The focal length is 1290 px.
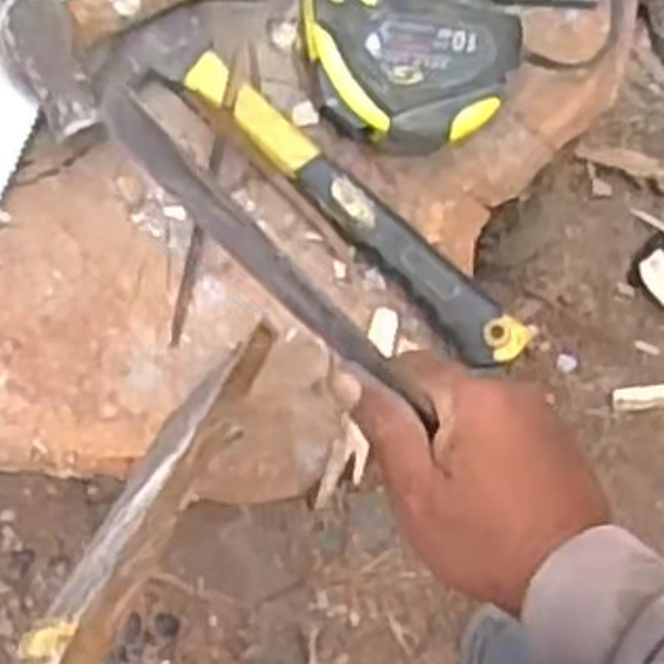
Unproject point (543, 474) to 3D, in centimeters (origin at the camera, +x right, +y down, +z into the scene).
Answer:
(8.8, 5.9, 53.5)

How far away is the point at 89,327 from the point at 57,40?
141 mm

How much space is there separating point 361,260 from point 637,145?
2.158 ft

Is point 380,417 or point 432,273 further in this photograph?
point 432,273

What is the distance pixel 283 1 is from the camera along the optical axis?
690 mm

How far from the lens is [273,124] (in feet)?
2.200

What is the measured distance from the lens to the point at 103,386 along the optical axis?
666 millimetres

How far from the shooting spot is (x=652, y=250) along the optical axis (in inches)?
49.14

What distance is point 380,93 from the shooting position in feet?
2.131

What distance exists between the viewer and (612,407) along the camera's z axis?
1.244m

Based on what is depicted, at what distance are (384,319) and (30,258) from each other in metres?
0.185

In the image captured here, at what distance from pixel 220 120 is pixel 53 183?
9.2cm

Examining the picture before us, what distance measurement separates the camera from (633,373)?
4.086ft

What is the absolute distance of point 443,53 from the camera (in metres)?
0.652

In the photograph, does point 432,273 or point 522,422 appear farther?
point 432,273

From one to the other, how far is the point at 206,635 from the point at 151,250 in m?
0.632

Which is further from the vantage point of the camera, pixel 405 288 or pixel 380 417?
pixel 405 288

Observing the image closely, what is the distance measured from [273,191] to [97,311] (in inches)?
4.33

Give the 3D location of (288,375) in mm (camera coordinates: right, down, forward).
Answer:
(-23, 23, 666)

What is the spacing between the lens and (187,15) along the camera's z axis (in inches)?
26.18

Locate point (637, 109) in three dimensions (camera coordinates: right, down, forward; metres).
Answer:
(0.292, -0.210, 1.258)
